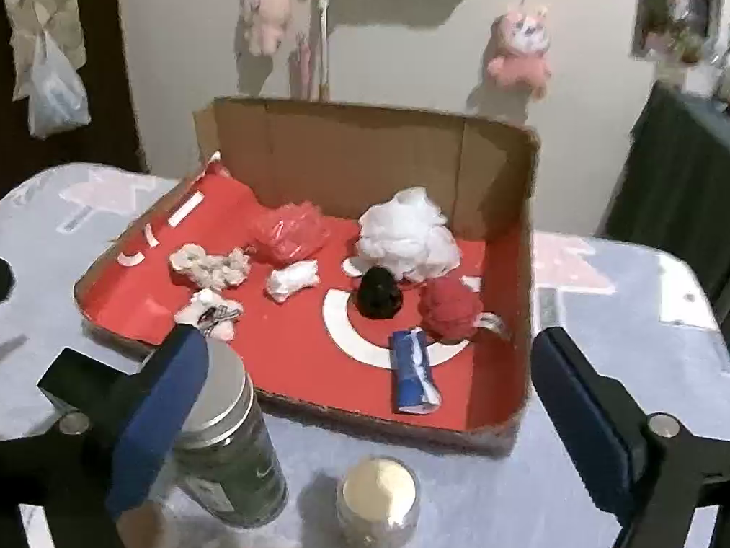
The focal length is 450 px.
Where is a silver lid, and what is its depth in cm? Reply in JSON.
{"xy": [223, 402], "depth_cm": 17.1}
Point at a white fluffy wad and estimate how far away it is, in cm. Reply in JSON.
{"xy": [407, 239], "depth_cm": 39.6}
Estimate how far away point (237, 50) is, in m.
1.38
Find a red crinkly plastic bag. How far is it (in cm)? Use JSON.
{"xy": [287, 233], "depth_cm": 42.0}
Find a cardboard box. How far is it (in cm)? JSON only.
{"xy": [339, 158], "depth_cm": 47.5}
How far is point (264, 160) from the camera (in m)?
0.50
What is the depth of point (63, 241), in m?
0.46
